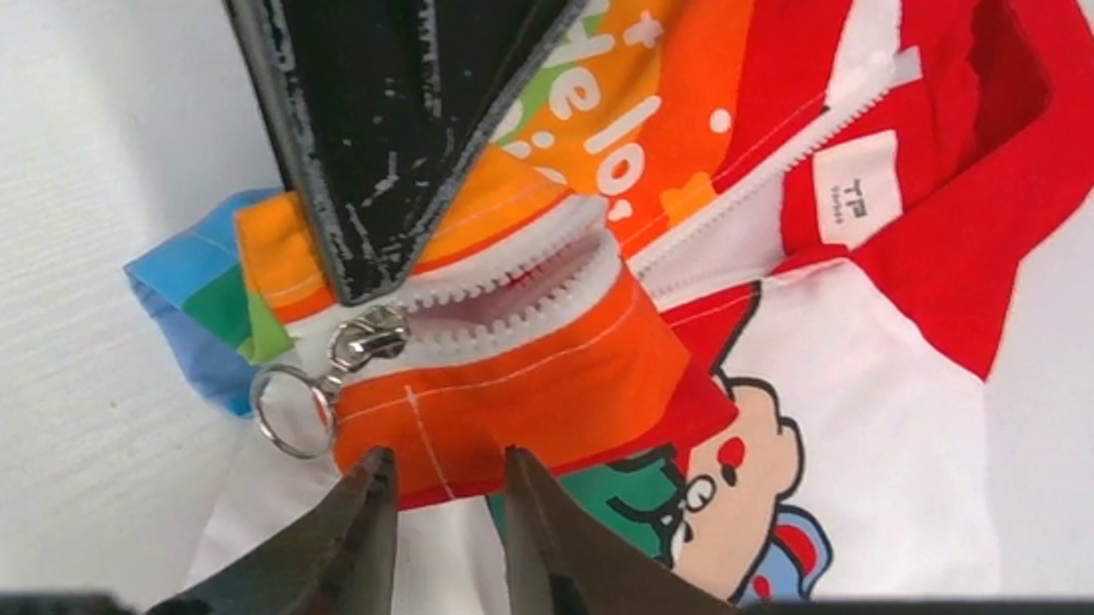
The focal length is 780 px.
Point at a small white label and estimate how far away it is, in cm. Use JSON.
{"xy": [857, 178], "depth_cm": 30.1}
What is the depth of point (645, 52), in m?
0.267
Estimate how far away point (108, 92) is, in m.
0.241
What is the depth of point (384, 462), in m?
0.135
